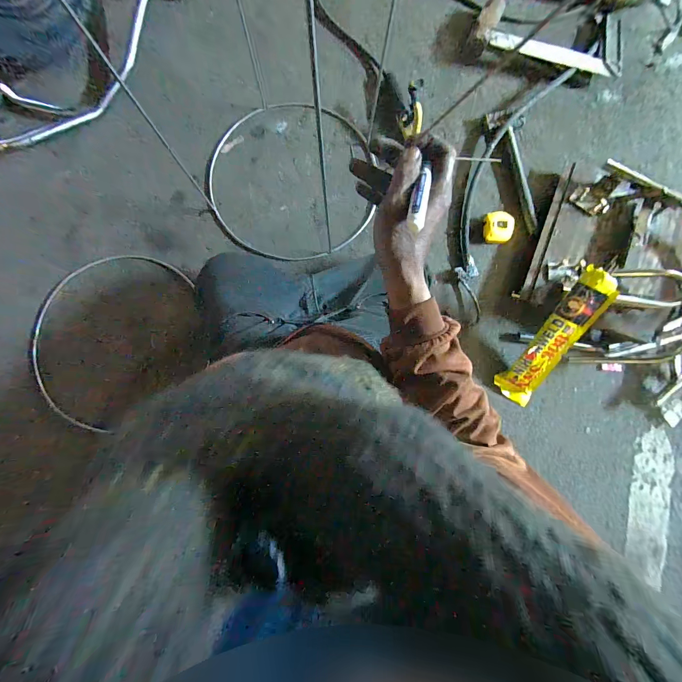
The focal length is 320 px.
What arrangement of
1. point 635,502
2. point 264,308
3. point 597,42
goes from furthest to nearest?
point 597,42 → point 635,502 → point 264,308

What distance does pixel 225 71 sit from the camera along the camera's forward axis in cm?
87.3

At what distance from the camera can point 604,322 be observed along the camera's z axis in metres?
0.730

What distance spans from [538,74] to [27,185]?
1.342m

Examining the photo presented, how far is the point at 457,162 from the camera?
2.623ft

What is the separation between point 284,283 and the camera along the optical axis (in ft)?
1.996

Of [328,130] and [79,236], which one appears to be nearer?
[328,130]

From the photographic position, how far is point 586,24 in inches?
32.39

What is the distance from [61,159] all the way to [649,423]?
5.272 feet

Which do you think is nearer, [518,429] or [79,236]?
[518,429]

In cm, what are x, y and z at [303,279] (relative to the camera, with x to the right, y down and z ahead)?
(-7.5, -12.4, 63.4)

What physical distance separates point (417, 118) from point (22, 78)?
0.972 metres

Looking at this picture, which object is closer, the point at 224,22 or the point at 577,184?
the point at 577,184

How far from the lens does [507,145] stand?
791mm

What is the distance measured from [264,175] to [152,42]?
1.374 ft

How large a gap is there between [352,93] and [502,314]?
2.218 feet

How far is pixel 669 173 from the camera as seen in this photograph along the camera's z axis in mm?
805

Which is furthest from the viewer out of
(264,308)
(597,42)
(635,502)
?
(597,42)

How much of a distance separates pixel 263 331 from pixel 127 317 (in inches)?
19.84

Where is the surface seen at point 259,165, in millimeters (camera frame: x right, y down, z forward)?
(-207, -443, 802)

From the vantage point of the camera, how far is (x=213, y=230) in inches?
30.98

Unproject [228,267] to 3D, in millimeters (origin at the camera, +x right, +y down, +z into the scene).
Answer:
(-219, -142, 613)

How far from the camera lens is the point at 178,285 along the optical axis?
2.716 feet
